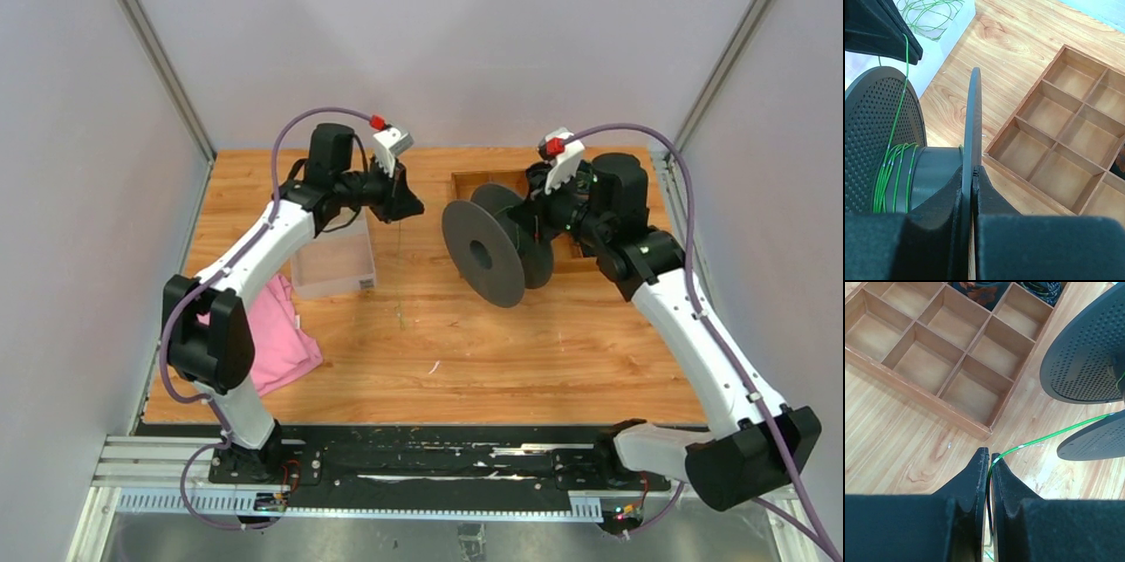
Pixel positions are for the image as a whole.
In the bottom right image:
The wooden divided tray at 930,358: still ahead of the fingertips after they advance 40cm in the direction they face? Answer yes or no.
no

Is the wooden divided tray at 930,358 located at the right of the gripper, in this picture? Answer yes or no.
no

